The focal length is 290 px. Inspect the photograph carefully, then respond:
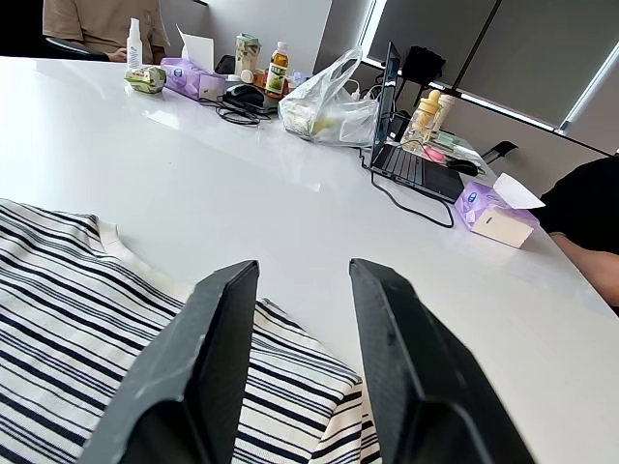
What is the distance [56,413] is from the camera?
144 mm

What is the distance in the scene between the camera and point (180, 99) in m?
0.655

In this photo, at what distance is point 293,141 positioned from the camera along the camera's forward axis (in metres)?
0.662

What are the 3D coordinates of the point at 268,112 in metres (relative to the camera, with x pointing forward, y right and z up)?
(0.787, -0.106, 0.367)

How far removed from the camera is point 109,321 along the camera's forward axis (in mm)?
188

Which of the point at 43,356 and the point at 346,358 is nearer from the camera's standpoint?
the point at 43,356

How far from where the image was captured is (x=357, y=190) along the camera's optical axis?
53.0 centimetres

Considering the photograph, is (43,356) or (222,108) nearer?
(43,356)

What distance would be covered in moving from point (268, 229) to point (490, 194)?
0.446m

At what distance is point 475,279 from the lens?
0.396 metres

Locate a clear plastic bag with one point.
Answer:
[324,101]

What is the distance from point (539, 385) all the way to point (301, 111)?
0.672 meters

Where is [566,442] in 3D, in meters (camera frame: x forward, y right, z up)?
(0.228, 0.205, -0.153)

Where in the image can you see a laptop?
(406, 156)

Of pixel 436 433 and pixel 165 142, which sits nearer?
pixel 436 433

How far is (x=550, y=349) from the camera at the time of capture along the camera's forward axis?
1.056 ft

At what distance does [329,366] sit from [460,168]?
3.044 ft

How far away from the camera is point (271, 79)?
0.886 metres

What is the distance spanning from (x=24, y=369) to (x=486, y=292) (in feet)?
1.453
